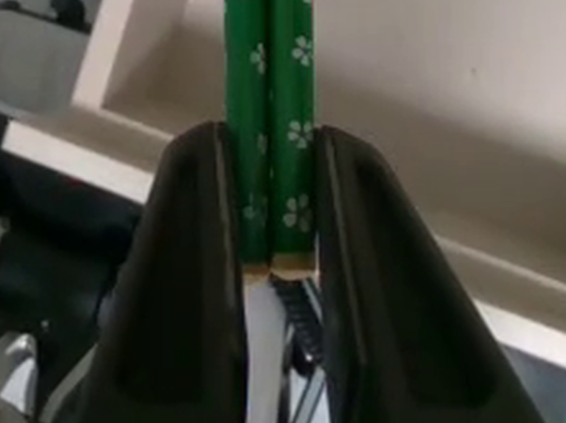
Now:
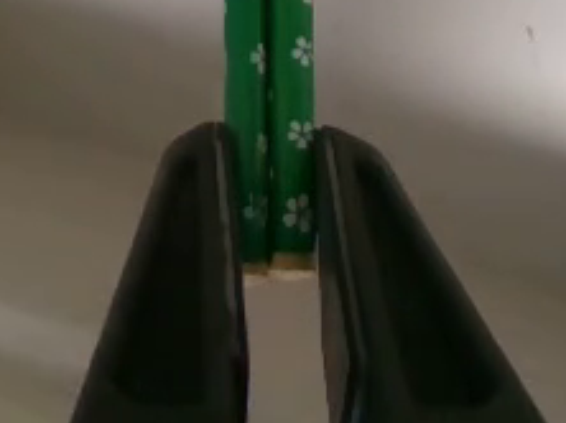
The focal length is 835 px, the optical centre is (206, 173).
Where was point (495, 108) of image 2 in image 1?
[466, 113]
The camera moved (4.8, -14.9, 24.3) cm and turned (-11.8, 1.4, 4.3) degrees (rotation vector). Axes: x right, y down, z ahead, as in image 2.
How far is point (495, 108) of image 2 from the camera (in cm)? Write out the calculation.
Same point in image 1: (466, 113)
Lens distortion: small
Without the rotation = (466, 113) rotated by (11.8, -1.4, -4.3) degrees = (442, -83)
Parallax in y = -83 - 108 = -191 px
Pixels from centre = -83 - 173 = -256 px
Depth = (focal length * move down - pixels from centre * move ahead) / parallax = (835 * (-14.9) - (-256) * 24.3) / (-191) = (-12441.5 - (-6220.8)) / (-191) = -6220.7 / (-191) = 32.6 cm
